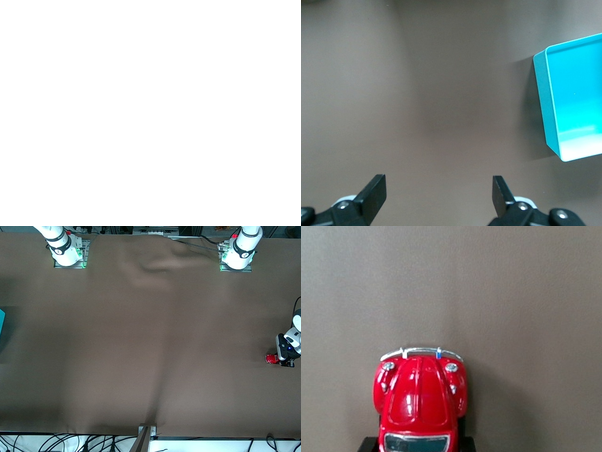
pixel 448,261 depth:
15.6 cm
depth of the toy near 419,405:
12.8 cm
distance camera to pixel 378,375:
14.1 cm
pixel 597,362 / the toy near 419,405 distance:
9.4 cm
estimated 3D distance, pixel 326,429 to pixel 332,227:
10.8 cm
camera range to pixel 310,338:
16.1 cm
